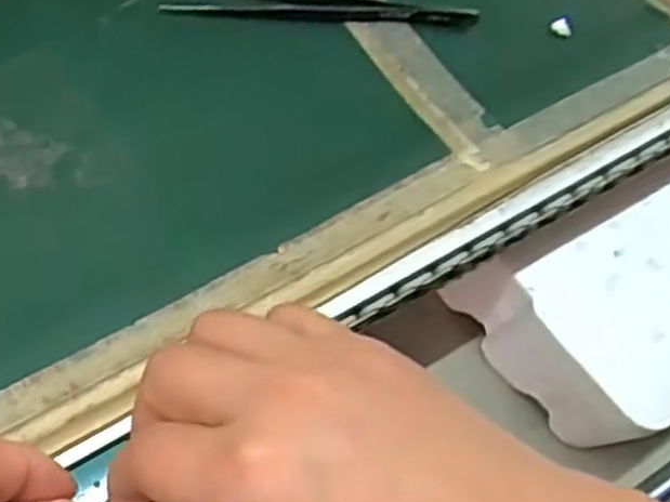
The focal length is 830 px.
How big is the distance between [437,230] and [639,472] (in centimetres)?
18.6

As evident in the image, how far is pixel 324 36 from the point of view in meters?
0.366

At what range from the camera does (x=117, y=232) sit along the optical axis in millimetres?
294

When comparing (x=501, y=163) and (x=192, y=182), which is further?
(x=501, y=163)

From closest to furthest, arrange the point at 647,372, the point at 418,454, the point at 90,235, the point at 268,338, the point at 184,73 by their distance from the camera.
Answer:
1. the point at 418,454
2. the point at 268,338
3. the point at 90,235
4. the point at 184,73
5. the point at 647,372

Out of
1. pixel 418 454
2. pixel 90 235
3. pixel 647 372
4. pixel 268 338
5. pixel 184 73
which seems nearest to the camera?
pixel 418 454

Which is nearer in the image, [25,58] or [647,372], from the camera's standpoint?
[25,58]

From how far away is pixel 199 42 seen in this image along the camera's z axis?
0.344 meters

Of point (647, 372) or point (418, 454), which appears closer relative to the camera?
point (418, 454)

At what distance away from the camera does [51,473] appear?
8.69 inches

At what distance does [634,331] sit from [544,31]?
14.1cm

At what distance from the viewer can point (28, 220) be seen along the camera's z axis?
288mm

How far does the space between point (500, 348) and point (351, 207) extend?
15.2 cm

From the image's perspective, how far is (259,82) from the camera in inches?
13.39

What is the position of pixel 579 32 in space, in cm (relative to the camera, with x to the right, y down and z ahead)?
(10.3, -9.5, 40.2)

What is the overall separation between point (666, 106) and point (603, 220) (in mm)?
56

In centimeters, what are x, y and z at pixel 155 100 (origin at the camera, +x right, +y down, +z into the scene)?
(-7.2, -6.0, 32.4)

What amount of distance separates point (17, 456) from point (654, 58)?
32.4 cm

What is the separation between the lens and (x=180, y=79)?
0.331 metres

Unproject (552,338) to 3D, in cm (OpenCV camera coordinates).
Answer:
(9.4, 4.0, 40.1)

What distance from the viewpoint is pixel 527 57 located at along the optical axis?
0.387m

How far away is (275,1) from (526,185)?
5.15 inches

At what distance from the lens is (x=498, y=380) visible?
44.4 centimetres
